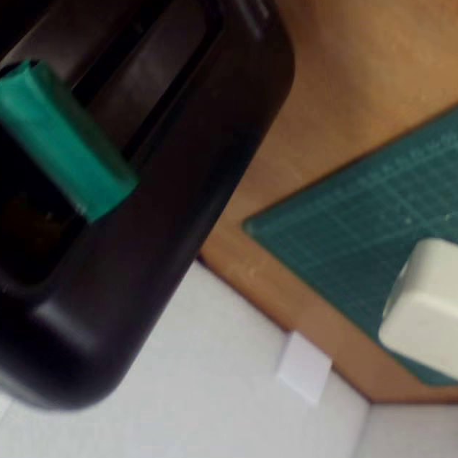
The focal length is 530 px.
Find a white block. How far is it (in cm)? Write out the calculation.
Pixel: (305, 366)
Edge pixels: (290, 386), (319, 349)
Span in pixels = √((319 - 290)² + (386 - 349)²) = 47 px
Actual span ≈ 7.1 cm
Distance from the camera = focal length × actual span / span in pixels = 530 × 7.1 / 47 = 80.1 cm
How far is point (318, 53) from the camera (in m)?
0.400
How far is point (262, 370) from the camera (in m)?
0.756
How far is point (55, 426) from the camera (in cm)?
60.2
